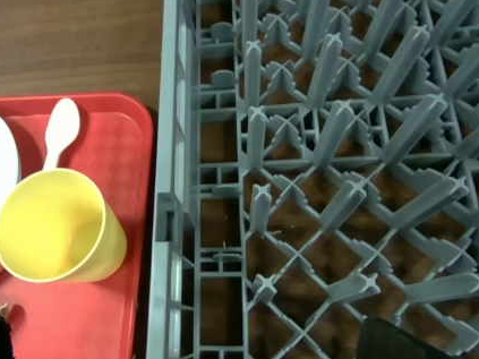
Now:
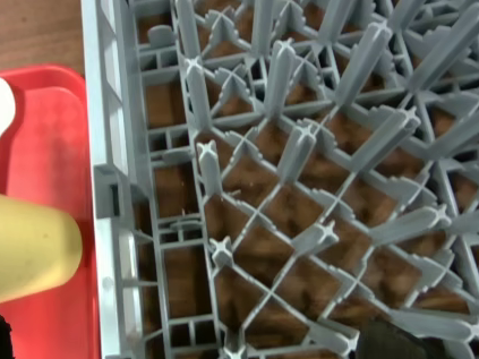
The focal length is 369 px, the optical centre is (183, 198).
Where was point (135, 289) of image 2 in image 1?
[177, 311]
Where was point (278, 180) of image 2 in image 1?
[319, 226]
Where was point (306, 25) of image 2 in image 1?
[360, 84]
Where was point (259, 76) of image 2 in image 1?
[311, 126]
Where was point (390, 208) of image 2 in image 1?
[427, 268]
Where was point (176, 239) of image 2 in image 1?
[215, 269]
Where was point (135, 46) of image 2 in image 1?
[197, 85]
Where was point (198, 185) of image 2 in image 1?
[243, 221]
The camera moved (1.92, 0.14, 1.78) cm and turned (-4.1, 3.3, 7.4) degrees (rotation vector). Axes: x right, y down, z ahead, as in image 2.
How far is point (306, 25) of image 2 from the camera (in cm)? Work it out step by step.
Match in image 1: (360, 84)
Lens distortion: small
Corrected for the turn = (360, 84) rotated by (4.1, -3.3, -7.4) degrees = (321, 37)
Shift in x = 321 - 306 = 15 px
Pixels from centre = 321 - 183 = 138 px
Depth = (focal length * move right - pixels from centre * move ahead) / shift = (369 * 1.92 - 138 * 1.78) / 15 = (708.48 - 245.64) / 15 = 462.84 / 15 = 30.9 cm
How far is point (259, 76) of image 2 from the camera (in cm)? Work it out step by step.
Match in image 1: (311, 126)
Lens distortion: small
Corrected for the turn = (311, 126) rotated by (4.1, -3.3, -7.4) degrees = (278, 85)
Shift in x = 278 - 259 = 19 px
Pixels from centre = 278 - 183 = 95 px
Depth = (focal length * move right - pixels from centre * move ahead) / shift = (369 * 1.92 - 95 * 1.78) / 19 = (708.48 - 169.1) / 19 = 539.38 / 19 = 28.4 cm
